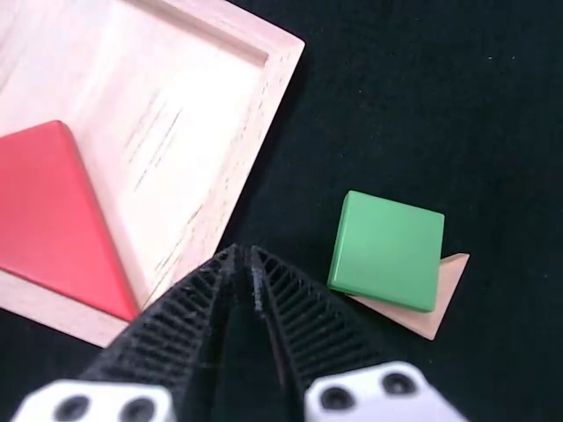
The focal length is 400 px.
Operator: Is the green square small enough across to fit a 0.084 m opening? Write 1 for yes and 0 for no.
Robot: 1
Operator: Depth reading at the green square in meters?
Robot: About 0.135 m
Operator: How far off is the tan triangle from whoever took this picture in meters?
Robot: About 0.143 m
